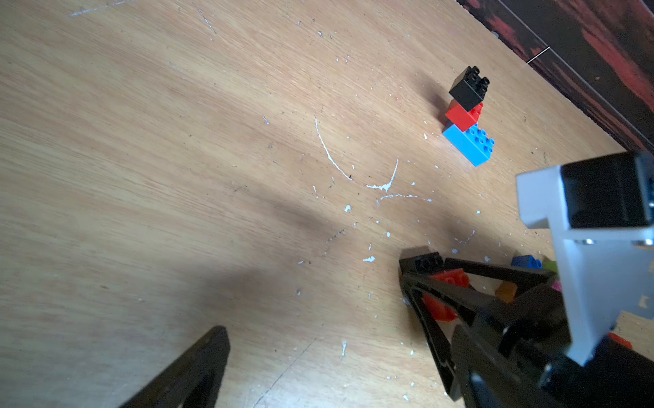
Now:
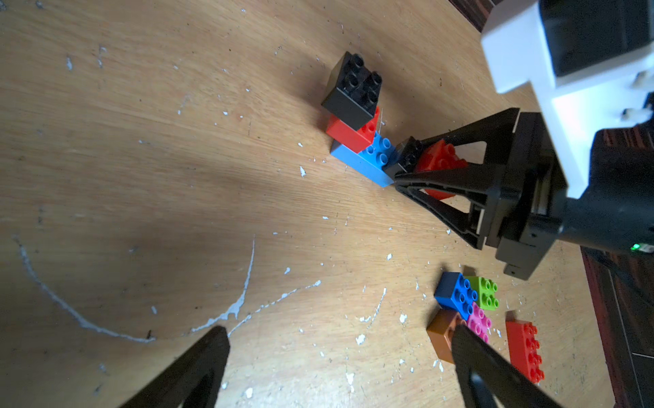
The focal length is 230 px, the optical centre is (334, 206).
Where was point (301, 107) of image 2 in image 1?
[427, 104]
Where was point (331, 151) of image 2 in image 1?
[442, 132]
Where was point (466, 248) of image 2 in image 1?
[546, 243]
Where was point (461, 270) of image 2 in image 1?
[540, 257]
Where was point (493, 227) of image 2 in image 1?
moved
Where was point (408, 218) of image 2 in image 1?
[494, 195]
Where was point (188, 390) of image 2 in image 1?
on the gripper
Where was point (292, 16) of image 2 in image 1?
[425, 58]
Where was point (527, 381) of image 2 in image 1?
on the gripper
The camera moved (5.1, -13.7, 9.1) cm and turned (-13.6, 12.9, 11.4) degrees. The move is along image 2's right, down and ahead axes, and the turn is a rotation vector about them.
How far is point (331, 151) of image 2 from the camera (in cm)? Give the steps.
In image 1: (442, 132)
Lens distortion: small
Without the rotation = (442, 132) rotated by (13.6, -12.9, -11.4) degrees = (370, 57)
Parallax in y = 57 - 151 = -94 px
Pixels from centre = 57 - 206 = -149 px
Depth = (focal length * move down - pixels from centre * move ahead) / parallax = (230 * (-13.7) - (-149) * 9.1) / (-94) = (-3151 - (-1355.9)) / (-94) = -1795.1 / (-94) = 19.1 cm
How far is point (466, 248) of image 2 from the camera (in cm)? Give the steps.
In image 1: (546, 243)
Lens distortion: small
Without the rotation = (546, 243) rotated by (13.6, -12.9, -11.4) degrees = (465, 155)
Parallax in y = 155 - 248 = -93 px
Pixels from centre = 155 - 206 = -51 px
Depth = (focal length * move down - pixels from centre * move ahead) / parallax = (230 * (-13.7) - (-51) * 9.1) / (-93) = (-3151 - (-464.1)) / (-93) = -2686.9 / (-93) = 28.9 cm
